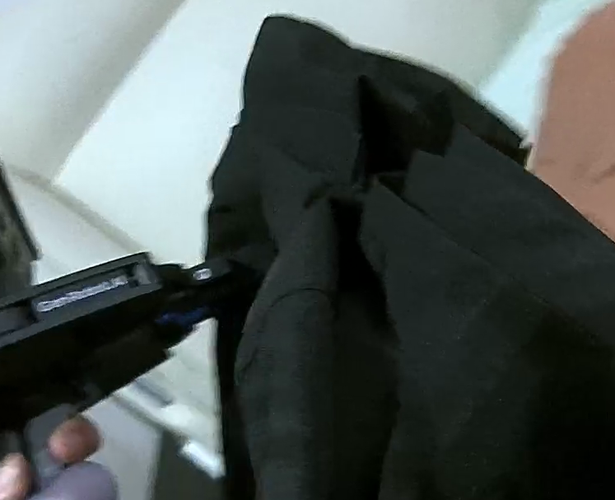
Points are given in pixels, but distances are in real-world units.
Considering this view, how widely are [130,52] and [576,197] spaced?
55.3 cm

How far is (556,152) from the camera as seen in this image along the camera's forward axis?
35.9 centimetres

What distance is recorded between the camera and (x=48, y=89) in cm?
60.7

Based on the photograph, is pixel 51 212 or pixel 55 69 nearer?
pixel 51 212

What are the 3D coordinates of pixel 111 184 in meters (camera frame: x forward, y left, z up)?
(0.598, 0.241, 0.089)

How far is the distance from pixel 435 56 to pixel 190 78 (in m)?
0.296

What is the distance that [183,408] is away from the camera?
0.504m

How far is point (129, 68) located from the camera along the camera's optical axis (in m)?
0.610

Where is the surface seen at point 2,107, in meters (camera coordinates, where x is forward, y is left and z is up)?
(0.608, 0.422, 0.221)

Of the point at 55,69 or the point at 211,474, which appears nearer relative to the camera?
the point at 211,474

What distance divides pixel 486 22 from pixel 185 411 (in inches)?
23.03

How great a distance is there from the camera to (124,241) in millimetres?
570

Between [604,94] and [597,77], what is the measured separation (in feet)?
0.054

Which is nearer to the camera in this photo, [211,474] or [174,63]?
[211,474]

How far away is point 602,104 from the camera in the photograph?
321mm

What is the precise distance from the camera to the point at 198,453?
0.492 meters

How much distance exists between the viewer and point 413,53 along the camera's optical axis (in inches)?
22.93

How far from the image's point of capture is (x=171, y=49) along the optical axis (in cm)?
59.4

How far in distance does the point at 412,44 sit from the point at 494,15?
120mm

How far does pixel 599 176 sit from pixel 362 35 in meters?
0.371

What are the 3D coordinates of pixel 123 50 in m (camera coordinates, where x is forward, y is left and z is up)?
(0.607, 0.239, 0.272)
